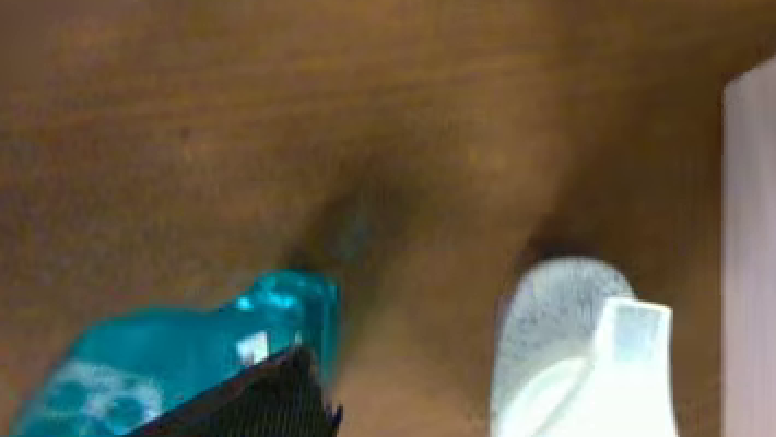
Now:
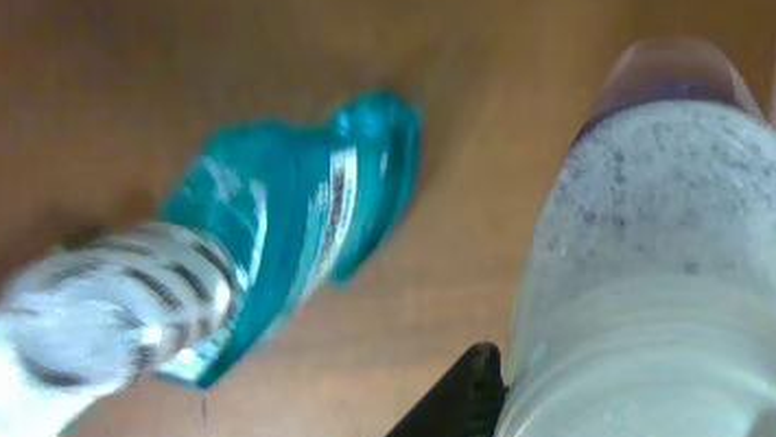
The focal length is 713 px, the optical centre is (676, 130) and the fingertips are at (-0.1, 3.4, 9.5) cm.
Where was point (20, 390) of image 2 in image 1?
out of view
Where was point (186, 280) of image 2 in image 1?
out of view
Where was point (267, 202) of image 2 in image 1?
[159, 405]
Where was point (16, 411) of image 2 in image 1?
out of view
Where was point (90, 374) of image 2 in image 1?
out of view
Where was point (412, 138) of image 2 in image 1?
[328, 310]
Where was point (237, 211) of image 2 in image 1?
[116, 426]
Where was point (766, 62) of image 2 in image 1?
[706, 179]
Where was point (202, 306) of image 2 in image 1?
out of view
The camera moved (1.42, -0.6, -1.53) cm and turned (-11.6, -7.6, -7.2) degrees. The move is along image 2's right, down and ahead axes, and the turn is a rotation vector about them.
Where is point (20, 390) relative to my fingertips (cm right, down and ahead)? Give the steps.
Match in image 1: out of view, so can't triangulate
Depth ~ 14.5 cm
Right of the camera ~ -13.5 cm
Down from the camera ~ 5.3 cm
Offset = (right, down, depth) - fingertips = (-13.5, 5.3, 14.5) - (-0.1, 3.4, 9.5) = (-13.4, 1.9, 5.0) cm
Is that point where the fingertips would close? no
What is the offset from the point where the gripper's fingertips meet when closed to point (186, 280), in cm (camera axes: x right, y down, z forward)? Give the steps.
Match in image 1: out of view, so can't triangulate
Depth ~ 16.5 cm
Right of the camera ~ -11.5 cm
Down from the camera ~ 3.5 cm
Offset = (right, down, depth) - fingertips = (-11.5, 3.5, 16.5) - (-0.1, 3.4, 9.5) = (-11.4, 0.1, 7.0) cm
Is that point where the fingertips would close? no
